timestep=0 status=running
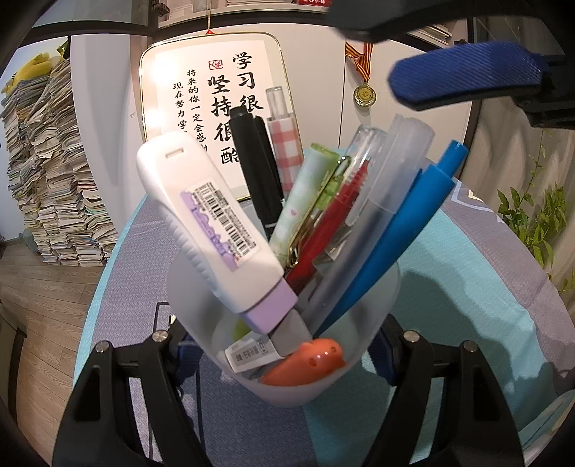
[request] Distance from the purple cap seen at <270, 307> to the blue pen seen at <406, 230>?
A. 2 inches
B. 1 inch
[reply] A
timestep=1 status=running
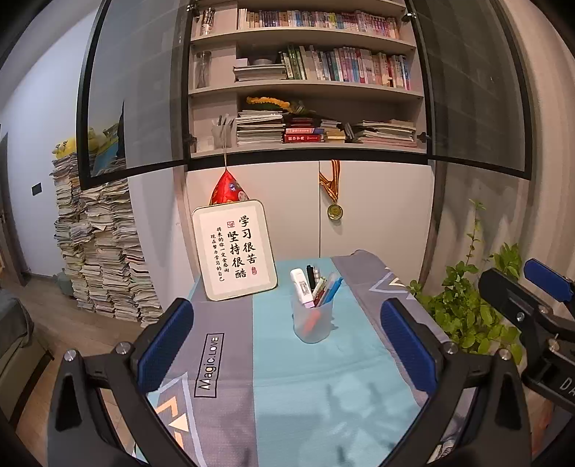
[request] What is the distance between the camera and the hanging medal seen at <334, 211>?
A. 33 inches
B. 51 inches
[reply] A
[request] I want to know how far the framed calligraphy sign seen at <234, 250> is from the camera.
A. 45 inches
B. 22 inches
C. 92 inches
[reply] B
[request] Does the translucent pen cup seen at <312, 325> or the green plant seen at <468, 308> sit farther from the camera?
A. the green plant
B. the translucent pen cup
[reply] A
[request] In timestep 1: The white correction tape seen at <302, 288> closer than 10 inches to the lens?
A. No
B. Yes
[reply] A
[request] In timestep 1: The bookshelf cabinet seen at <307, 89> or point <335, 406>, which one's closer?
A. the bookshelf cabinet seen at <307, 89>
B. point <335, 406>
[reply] B
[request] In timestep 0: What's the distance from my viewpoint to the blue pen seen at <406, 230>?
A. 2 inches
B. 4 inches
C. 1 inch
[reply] A
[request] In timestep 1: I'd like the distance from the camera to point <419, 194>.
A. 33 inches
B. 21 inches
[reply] A
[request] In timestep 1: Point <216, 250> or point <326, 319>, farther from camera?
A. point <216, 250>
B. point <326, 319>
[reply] A
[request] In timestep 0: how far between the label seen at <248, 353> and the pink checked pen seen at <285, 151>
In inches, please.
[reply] 3 inches
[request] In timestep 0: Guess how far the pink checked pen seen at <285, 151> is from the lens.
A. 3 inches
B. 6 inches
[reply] A
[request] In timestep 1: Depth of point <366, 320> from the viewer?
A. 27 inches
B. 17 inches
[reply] B
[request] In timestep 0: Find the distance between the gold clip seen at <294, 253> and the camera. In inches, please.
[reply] 3 inches
